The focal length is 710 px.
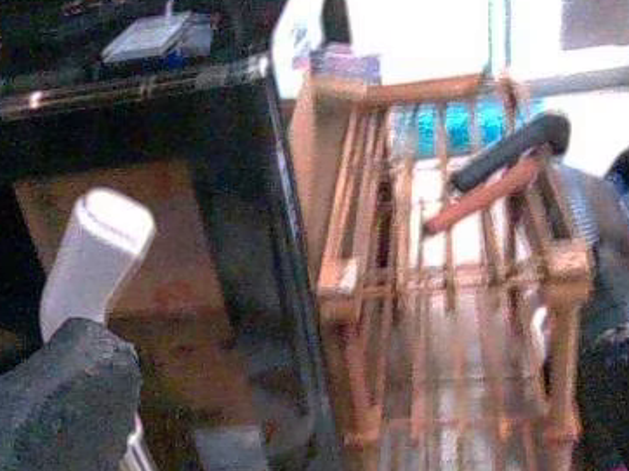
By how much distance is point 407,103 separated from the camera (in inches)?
40.93

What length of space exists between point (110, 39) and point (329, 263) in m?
0.281

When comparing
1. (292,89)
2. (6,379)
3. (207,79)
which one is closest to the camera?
(6,379)

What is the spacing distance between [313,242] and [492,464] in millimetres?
483

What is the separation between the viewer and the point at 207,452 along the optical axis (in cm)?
95.0

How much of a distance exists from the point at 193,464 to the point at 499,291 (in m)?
0.535

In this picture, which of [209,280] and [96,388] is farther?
[209,280]

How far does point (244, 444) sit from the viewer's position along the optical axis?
935mm

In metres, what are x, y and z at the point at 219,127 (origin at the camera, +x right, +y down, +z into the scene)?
(-0.070, -0.078, 0.530)

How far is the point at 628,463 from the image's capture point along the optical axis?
0.096 meters

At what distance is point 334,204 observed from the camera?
0.788 meters

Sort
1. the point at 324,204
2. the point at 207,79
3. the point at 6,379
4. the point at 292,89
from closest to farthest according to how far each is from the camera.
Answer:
the point at 6,379 → the point at 207,79 → the point at 292,89 → the point at 324,204

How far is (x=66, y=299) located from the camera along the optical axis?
23.4 centimetres

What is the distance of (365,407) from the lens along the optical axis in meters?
0.727

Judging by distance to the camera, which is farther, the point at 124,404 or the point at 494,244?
the point at 494,244

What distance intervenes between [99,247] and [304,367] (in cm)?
45.8

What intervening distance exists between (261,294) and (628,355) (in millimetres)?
534

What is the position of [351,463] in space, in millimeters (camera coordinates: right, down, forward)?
(41, 252, 764)

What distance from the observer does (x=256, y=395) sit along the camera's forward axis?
26.95 inches

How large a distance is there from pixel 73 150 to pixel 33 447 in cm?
50.9

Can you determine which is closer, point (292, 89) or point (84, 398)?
point (84, 398)

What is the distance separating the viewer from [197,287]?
0.740 m

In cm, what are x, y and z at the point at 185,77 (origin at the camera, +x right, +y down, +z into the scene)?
(-9.3, -11.2, 51.5)
